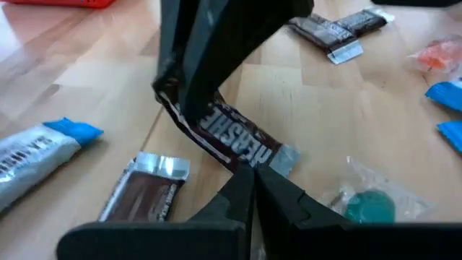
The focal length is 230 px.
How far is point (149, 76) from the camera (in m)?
0.169
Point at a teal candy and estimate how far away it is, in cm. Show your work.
Location: (368, 204)
Opposite edges: (345, 207), (394, 206)
Span in pixels = √((394 - 345)² + (207 - 206)²) = 49 px
Physical span ≈ 2.1 cm
Depth = focal length · physical span / span in pixels = 230 · 2.1 / 49 = 9.9 cm
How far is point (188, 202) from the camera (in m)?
0.106
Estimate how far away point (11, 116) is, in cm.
14.2
